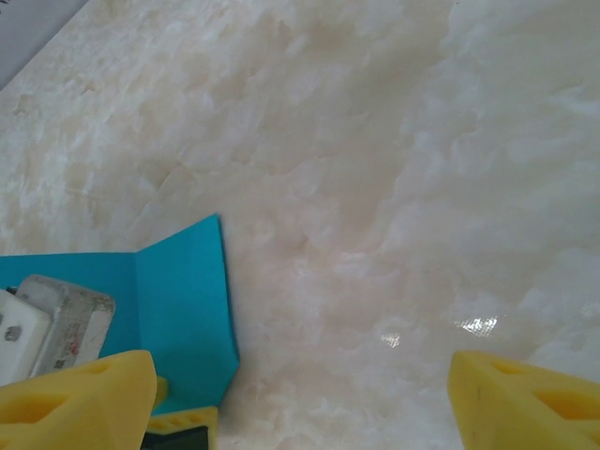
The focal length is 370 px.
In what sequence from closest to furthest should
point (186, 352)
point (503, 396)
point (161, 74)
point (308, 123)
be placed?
point (503, 396) < point (308, 123) < point (186, 352) < point (161, 74)

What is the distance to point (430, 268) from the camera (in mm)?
175

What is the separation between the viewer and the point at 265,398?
0.211 m

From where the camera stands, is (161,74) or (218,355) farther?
(161,74)

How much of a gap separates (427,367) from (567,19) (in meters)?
0.168

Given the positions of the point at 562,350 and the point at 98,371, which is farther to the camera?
the point at 562,350

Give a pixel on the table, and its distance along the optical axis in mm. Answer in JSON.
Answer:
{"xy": [394, 141], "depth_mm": 194}

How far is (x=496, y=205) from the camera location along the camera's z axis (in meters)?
0.165

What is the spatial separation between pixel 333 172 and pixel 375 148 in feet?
0.089

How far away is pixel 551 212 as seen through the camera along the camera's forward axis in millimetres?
154

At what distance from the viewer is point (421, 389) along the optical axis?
16.9 centimetres

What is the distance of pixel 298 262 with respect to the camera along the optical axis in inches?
8.38

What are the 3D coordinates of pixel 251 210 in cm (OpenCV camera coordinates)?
(-3.1, -1.2, 23.6)

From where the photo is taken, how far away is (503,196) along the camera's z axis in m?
0.164

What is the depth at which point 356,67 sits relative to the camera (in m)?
0.212

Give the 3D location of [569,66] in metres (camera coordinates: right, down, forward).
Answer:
(0.117, -0.071, 0.158)

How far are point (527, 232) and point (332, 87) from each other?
0.430ft

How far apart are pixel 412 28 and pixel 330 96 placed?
5.6cm
